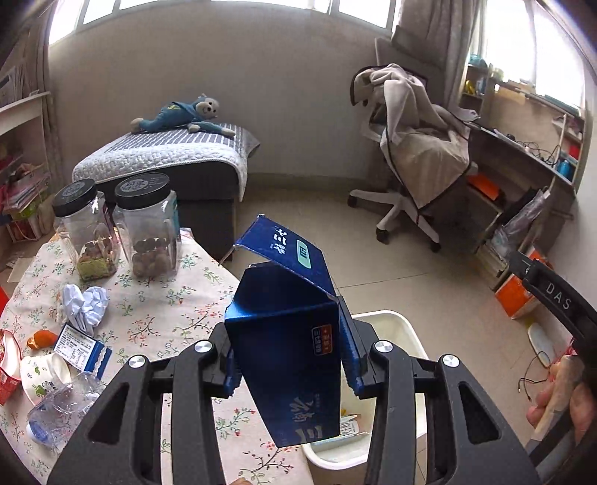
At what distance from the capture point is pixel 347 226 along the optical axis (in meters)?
1.061

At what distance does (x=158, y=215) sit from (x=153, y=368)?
0.902 ft

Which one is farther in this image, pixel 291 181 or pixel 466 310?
pixel 291 181

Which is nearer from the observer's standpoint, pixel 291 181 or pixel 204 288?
pixel 204 288

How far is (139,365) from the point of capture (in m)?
0.061

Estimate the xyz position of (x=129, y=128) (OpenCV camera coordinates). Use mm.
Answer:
(-821, -594, 818)

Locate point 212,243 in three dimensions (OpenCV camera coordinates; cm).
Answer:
(-25.8, -1.1, 69.6)

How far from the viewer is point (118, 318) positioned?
0.265 meters

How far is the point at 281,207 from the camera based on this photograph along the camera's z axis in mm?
1111

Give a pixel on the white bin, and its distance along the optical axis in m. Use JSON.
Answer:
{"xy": [402, 336], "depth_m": 0.344}

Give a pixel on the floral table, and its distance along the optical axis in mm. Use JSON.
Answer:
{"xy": [178, 299], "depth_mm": 320}

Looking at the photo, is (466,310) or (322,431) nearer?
(322,431)

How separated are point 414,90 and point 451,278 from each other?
83.5 centimetres

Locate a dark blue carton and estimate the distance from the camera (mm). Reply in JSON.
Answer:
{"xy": [287, 346], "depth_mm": 87}

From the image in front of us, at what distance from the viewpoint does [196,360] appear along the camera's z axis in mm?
70

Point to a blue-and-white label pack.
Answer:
(81, 346)

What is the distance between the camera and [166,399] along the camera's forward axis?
195mm

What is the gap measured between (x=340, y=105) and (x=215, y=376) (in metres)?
1.297

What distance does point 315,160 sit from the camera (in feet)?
4.040

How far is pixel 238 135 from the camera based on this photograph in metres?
0.750

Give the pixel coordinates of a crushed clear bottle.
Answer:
(63, 406)

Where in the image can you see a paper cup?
(45, 376)

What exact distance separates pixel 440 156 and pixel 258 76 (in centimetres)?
87.2
